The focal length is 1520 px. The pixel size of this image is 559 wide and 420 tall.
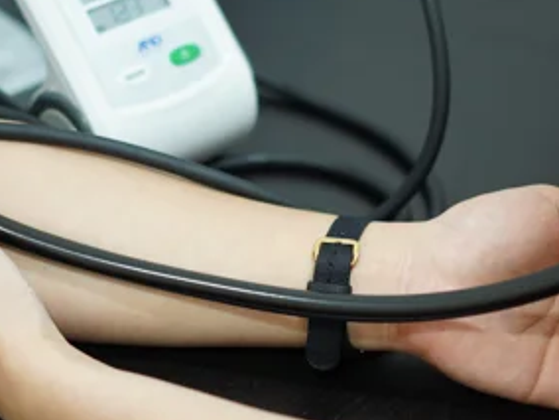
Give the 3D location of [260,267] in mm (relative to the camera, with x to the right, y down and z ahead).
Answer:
(-9, 27, 734)

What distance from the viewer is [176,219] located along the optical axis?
29.5 inches

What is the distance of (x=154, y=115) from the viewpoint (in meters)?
0.80

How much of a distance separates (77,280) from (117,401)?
106 millimetres

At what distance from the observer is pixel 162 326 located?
0.73 m

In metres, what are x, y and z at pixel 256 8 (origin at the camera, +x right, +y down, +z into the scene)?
(-0.01, -0.13, 0.99)

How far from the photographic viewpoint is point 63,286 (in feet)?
2.41

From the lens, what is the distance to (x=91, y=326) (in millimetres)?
737

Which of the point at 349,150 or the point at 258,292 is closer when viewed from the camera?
the point at 258,292

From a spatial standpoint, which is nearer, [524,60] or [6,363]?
[6,363]

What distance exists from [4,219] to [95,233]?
0.05 metres

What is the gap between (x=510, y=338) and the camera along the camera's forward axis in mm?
713

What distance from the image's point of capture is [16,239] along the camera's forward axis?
0.70 metres

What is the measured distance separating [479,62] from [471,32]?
0.03m

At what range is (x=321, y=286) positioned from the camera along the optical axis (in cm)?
71

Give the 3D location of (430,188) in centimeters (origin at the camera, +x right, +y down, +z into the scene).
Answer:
(8, -1, 84)

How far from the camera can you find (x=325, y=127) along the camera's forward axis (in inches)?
35.5

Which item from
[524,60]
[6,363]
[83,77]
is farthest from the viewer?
[524,60]

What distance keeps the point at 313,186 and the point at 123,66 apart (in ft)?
0.43

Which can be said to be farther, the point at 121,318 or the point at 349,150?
the point at 349,150

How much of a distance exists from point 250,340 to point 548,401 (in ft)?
0.47

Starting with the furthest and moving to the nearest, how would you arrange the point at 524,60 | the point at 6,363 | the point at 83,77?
the point at 524,60, the point at 83,77, the point at 6,363

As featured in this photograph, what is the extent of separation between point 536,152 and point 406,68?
11cm
